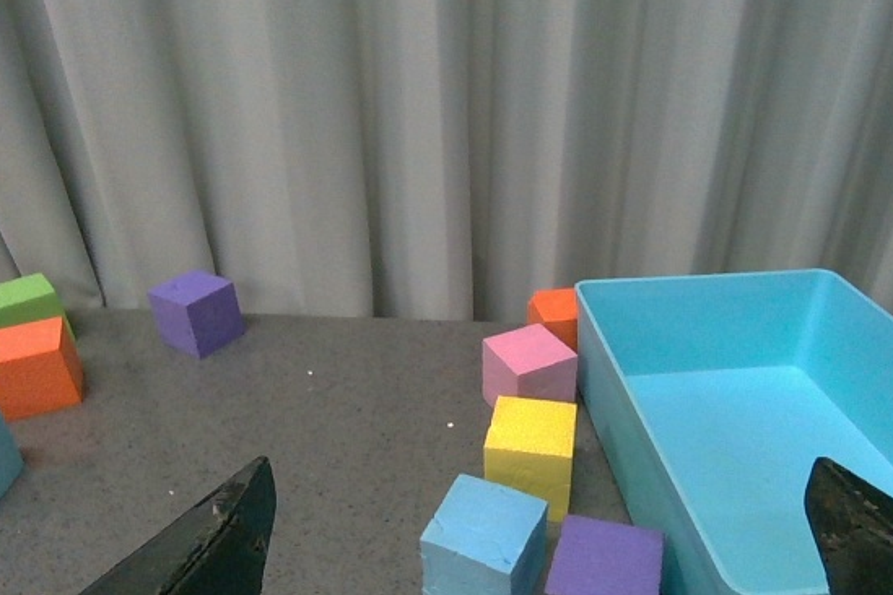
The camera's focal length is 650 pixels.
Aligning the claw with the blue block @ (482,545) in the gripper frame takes 0.4 centimeters left and 22.3 centimeters down.
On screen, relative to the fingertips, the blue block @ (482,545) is lower.
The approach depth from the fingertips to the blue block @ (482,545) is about 18.3 centimeters.
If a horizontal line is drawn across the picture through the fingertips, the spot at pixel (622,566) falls below it.
